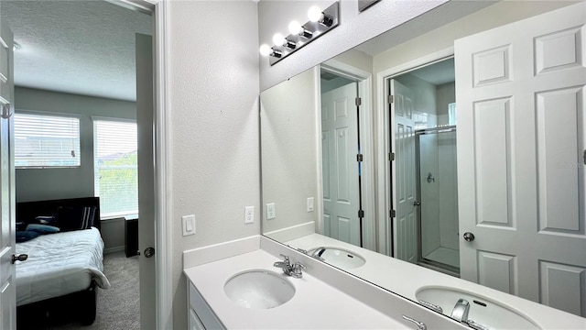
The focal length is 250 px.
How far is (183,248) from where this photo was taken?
54.8 inches

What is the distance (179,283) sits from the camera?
4.54ft

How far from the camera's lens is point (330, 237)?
1.29 metres

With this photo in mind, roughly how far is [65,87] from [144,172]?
3449 millimetres

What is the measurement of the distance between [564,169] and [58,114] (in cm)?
535

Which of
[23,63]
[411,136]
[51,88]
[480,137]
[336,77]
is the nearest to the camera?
[480,137]

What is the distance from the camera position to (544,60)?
24.7 inches

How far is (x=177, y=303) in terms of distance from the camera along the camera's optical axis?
1.37 meters

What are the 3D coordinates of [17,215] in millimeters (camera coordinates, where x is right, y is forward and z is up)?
(-3738, 3379, -690)

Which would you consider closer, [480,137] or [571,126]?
[571,126]

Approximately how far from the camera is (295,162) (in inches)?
61.1

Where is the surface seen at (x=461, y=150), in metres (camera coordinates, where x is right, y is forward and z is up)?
(0.53, 0.78, 0.04)

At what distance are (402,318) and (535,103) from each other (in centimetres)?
78

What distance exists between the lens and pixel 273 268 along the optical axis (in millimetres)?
1376

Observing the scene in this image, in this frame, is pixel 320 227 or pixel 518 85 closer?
pixel 518 85

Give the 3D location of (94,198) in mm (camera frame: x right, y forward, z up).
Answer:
(-3152, 3955, -531)

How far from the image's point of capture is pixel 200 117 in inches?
56.8

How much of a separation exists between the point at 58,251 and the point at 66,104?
8.09 feet

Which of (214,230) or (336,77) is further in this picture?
(214,230)

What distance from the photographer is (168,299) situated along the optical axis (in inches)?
52.7

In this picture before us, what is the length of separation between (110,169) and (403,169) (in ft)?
15.9

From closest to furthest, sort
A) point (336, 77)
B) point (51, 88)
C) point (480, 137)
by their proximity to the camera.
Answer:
point (480, 137), point (336, 77), point (51, 88)

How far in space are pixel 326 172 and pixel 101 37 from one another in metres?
2.51
